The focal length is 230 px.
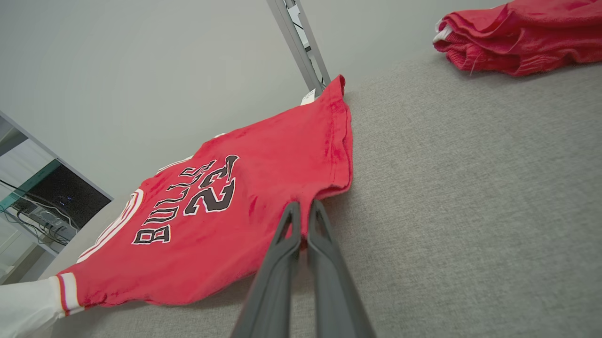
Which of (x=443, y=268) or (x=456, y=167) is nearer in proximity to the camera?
(x=443, y=268)

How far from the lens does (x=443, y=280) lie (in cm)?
11.8

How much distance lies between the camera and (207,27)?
59.2cm

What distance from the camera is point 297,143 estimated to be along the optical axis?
10.32 inches

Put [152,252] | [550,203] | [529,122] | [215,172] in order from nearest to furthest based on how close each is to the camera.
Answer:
[550,203]
[529,122]
[152,252]
[215,172]

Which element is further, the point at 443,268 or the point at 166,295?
the point at 166,295

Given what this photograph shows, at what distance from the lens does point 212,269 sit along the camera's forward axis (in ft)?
0.613

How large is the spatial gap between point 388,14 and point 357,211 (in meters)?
0.614

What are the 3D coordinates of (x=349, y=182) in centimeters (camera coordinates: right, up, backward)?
(3.9, 0.4, -18.4)

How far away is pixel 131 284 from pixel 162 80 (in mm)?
666

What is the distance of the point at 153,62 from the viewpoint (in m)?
0.648

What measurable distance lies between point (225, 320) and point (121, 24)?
79.5 cm

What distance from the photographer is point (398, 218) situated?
5.93 inches

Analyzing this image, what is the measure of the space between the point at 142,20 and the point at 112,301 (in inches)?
27.40

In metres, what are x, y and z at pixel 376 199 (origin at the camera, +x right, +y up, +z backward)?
(0.055, -0.009, -0.168)

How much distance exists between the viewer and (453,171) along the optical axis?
0.509 ft

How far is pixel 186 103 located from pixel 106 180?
54.5 centimetres

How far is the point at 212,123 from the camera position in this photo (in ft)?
2.502

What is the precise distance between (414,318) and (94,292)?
28.1cm

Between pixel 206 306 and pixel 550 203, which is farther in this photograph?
pixel 206 306

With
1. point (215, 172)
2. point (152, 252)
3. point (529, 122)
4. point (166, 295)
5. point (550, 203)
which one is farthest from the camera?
point (215, 172)

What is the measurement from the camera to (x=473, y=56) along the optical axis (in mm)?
201

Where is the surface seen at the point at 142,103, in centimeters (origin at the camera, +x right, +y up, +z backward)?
(-50.0, 27.0, -72.4)
